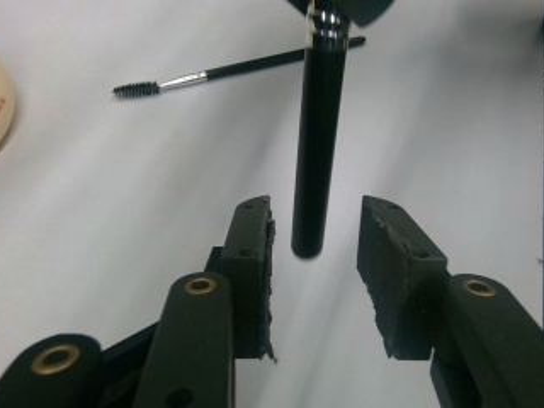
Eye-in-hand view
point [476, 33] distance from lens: 26cm
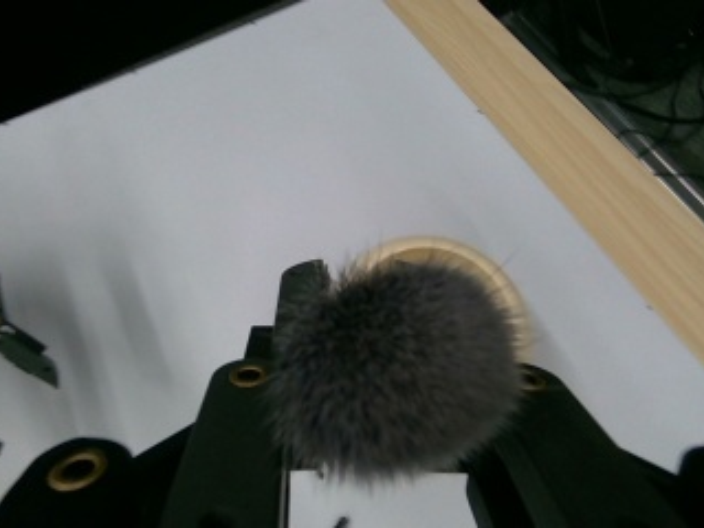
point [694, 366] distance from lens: 33cm
